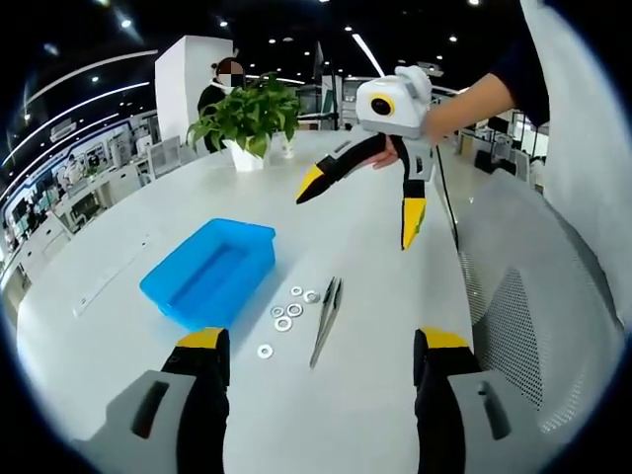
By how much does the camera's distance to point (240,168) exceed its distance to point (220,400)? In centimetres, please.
61.7 centimetres.
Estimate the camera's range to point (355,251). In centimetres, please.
31.4 centimetres.
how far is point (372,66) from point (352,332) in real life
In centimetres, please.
579.6 centimetres.
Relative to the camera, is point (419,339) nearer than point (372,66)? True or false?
True.
